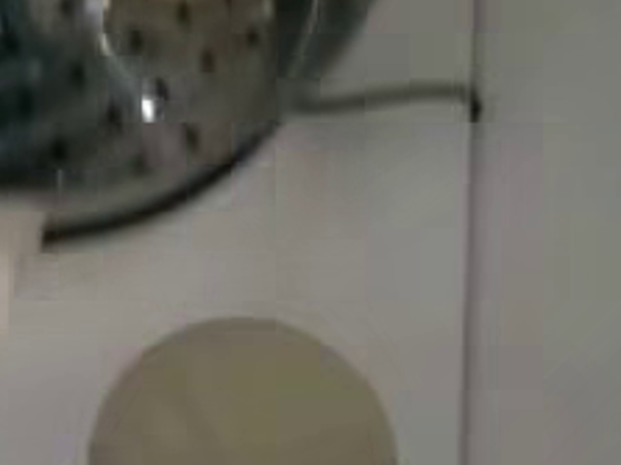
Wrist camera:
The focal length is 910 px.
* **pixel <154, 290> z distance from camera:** 50.3 centimetres
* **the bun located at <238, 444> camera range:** 22.3 centimetres
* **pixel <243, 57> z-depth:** 39.2 centimetres
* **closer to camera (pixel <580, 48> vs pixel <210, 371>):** pixel <210, 371>
